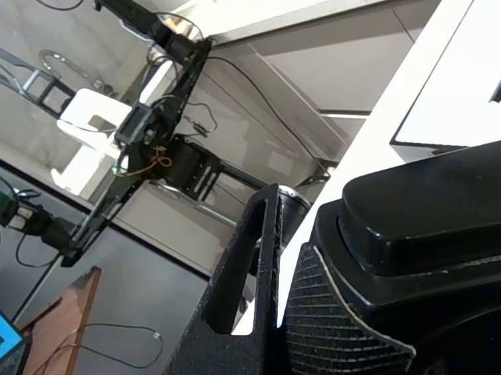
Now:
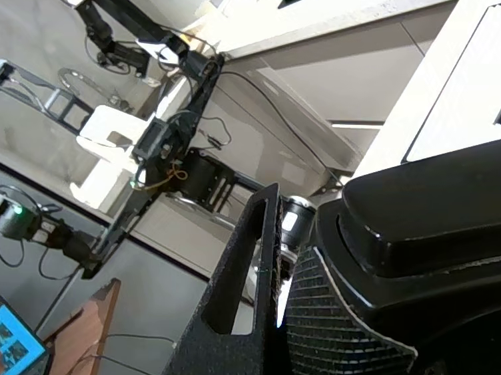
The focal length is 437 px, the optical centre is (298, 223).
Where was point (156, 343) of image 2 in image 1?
[138, 333]
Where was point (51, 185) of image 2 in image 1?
[31, 171]
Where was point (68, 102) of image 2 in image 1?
[48, 84]
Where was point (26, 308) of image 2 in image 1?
[2, 296]
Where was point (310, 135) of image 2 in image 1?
[298, 124]
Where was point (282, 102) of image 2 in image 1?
[269, 89]
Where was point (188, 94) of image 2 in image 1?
[174, 79]
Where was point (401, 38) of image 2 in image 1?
[391, 25]
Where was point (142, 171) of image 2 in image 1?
[125, 157]
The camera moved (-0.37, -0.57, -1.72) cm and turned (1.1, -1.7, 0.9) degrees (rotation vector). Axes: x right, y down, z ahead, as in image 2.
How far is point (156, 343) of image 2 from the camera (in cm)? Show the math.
Match in image 1: (138, 333)
Lens distortion: small
With the camera's turn undone = (138, 333) rotated by (-1.1, 1.7, -0.9) degrees = (154, 343)
Parallax in x = 154 - 156 = -2 px, too small to triangulate
Depth ≈ 173.4 cm
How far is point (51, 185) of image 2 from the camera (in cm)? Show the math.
Match in image 1: (31, 171)
Lens distortion: small
With the camera's turn undone = (31, 171) rotated by (-1.1, 1.7, -0.9) degrees = (48, 184)
Parallax in x = 48 - 51 = -3 px, too small to triangulate
Depth ≈ 146.4 cm
